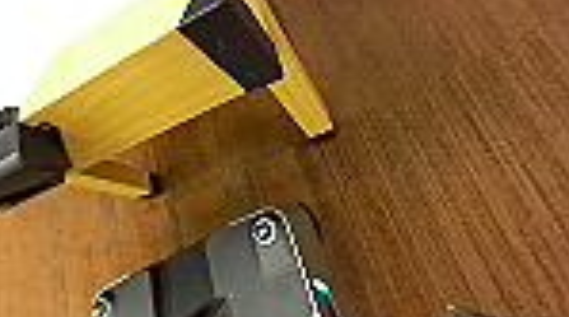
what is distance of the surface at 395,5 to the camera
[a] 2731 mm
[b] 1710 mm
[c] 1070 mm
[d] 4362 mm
c
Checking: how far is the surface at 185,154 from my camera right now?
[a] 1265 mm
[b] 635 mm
a
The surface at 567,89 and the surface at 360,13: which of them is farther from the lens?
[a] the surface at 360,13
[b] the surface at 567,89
a
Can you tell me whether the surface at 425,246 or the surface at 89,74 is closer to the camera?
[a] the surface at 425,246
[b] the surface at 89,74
b
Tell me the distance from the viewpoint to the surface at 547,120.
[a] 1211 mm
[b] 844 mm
b
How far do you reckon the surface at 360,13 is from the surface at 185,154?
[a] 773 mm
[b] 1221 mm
a
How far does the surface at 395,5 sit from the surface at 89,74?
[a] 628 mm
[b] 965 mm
b
